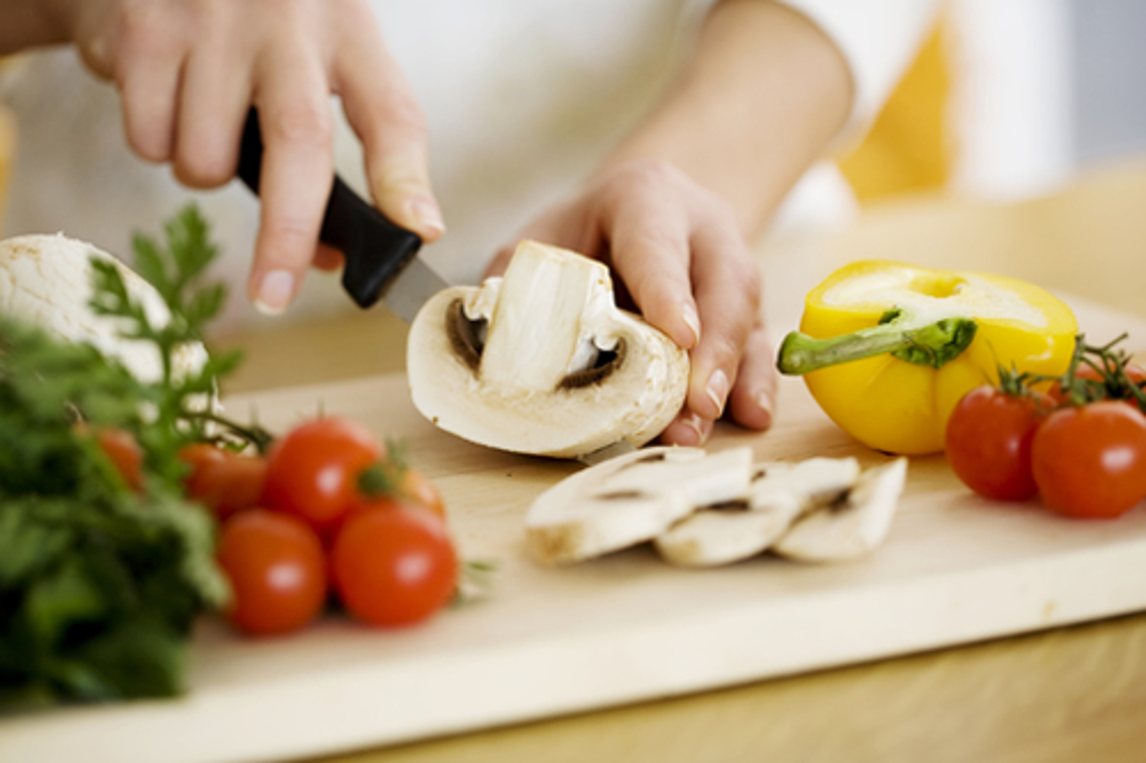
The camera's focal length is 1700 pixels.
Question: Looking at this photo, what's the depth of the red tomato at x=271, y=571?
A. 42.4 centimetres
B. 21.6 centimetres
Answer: A

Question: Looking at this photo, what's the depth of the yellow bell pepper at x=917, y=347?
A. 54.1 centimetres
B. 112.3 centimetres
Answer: A

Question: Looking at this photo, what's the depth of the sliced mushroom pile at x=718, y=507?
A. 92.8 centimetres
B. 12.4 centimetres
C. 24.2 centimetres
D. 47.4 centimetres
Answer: D

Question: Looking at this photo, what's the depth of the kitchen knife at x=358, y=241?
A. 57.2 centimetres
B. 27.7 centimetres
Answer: A

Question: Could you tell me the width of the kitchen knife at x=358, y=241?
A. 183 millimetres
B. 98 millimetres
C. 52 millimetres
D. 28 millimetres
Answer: D

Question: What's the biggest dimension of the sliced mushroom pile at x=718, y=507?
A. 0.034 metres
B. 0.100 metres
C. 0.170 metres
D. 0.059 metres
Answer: B

